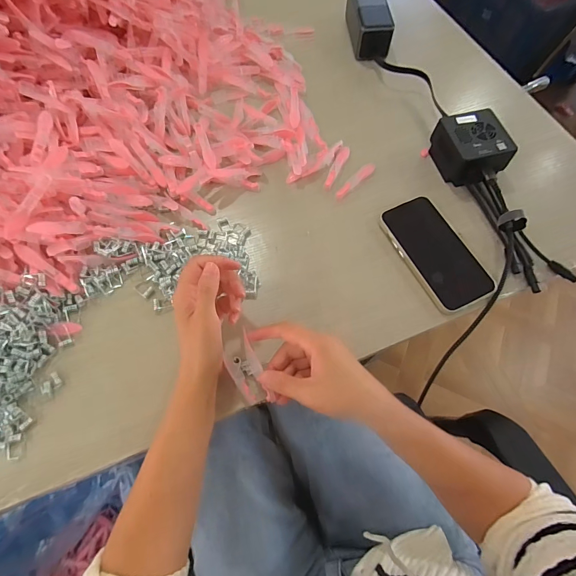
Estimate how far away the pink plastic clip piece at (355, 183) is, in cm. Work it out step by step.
Edges: (335, 196), (374, 165)
Actual size across the view ≈ 6.6 cm
Size in pixels = √((374 − 335)² + (196 − 165)²) = 50 px
Focal length ≈ 350 px
Depth = focal length × actual size / size in pixels = 350 × 6.6 / 50 = 46.2 cm
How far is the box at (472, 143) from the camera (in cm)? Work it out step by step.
Edges: (433, 163), (504, 127)
Actual size across the view ≈ 10.2 cm
Size in pixels = √((504 − 433)² + (163 − 127)²) = 80 px
Depth = focal length × actual size / size in pixels = 350 × 10.2 / 80 = 44.6 cm
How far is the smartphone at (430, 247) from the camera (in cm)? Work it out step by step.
Edges: (395, 206), (472, 304)
Actual size across the view ≈ 14.6 cm
Size in pixels = √((472 − 395)² + (304 − 206)²) = 125 px
Depth = focal length × actual size / size in pixels = 350 × 14.6 / 125 = 40.9 cm
